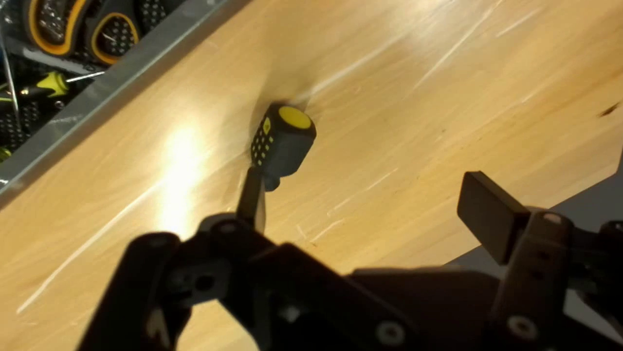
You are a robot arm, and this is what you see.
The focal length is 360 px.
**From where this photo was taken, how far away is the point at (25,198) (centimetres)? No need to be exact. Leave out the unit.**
28

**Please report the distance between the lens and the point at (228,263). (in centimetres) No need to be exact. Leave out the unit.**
11

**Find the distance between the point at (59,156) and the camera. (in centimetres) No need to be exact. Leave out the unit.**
27

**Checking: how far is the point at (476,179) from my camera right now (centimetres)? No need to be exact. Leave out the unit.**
15

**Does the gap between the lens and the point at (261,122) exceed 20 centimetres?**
yes

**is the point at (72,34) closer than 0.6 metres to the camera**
yes

